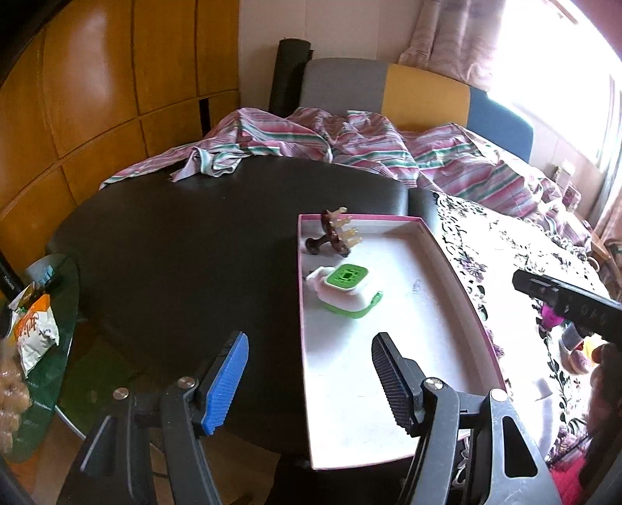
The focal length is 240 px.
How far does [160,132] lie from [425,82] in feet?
3.802

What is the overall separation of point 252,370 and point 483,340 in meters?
0.239

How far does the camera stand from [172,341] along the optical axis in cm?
22.1

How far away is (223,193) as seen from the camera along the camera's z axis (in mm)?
436

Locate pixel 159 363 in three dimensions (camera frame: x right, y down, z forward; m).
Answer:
(-0.156, 0.096, 0.202)

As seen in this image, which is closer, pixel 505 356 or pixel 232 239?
pixel 505 356

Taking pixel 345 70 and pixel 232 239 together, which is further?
pixel 345 70

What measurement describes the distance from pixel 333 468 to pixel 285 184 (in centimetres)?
47.0

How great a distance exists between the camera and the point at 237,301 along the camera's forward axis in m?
0.264

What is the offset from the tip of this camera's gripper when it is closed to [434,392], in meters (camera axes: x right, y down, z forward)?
(0.044, 0.007, -0.064)

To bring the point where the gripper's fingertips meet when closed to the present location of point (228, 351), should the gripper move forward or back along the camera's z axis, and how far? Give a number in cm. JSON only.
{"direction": "back", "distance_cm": 3.4}

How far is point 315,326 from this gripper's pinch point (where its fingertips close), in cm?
10.9

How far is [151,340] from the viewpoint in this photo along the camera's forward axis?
0.219 metres

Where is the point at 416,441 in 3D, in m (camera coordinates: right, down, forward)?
(0.094, 0.148, 0.154)

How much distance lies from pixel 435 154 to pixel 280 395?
2.633 feet

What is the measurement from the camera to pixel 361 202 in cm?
42.9

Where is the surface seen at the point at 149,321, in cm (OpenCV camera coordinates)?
(-19.0, 5.9, 23.5)

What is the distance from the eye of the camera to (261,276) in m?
0.292

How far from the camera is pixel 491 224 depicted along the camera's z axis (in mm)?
417

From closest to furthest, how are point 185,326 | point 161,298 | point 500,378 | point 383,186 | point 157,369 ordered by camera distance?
point 500,378 < point 157,369 < point 185,326 < point 161,298 < point 383,186

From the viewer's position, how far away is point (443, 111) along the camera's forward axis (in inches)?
28.05

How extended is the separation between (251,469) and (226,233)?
313 millimetres

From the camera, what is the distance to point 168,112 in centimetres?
75.0

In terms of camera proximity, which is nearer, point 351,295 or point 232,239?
point 351,295

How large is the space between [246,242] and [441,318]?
0.909 feet

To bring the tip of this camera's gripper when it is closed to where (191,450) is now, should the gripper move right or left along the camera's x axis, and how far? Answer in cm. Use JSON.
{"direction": "left", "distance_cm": 3.0}

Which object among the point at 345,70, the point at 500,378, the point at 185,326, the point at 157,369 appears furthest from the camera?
the point at 345,70
